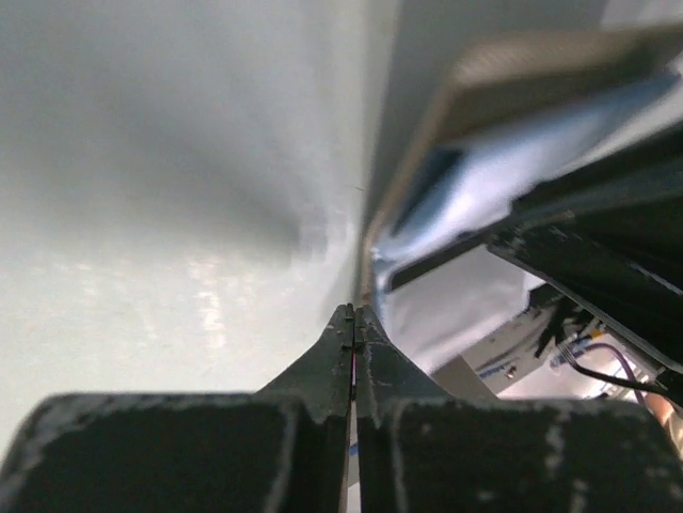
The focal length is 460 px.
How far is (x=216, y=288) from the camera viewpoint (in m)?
0.134

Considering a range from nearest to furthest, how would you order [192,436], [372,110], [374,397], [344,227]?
[192,436], [374,397], [372,110], [344,227]

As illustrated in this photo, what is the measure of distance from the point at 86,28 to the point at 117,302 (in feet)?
0.215

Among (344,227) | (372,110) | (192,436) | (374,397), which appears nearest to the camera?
(192,436)

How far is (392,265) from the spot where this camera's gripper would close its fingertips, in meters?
0.026

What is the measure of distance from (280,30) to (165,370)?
0.104 meters

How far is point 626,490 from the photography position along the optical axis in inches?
1.15

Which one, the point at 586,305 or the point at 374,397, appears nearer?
the point at 374,397

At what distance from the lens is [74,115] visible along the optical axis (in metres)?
0.086

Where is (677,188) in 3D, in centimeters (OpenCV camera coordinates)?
(9.2, -1.9, 12.1)

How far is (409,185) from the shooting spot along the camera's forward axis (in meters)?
0.137

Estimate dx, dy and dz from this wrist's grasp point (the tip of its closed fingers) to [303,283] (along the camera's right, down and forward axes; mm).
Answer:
(-17, -10, 6)

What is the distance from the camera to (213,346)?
0.150 metres

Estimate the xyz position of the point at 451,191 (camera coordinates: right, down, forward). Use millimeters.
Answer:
(32, -19, 131)

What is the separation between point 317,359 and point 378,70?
0.239ft

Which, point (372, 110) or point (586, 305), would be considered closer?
point (372, 110)

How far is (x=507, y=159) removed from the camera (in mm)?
129

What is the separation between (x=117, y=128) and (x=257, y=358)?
0.099m

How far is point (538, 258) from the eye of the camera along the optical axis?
166mm

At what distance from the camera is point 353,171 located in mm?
134

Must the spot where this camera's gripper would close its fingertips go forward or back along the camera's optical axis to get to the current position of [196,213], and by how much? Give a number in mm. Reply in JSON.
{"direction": "back", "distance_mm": 35}

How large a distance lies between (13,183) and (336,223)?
0.083 metres

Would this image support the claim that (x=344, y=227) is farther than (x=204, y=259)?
Yes

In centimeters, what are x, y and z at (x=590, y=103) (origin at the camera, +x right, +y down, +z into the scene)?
(7.2, -4.4, 12.9)

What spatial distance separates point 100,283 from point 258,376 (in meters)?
0.080

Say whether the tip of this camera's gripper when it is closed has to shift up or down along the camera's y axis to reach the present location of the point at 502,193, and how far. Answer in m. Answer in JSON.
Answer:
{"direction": "up", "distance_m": 0.040}

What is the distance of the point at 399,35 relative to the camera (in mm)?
113
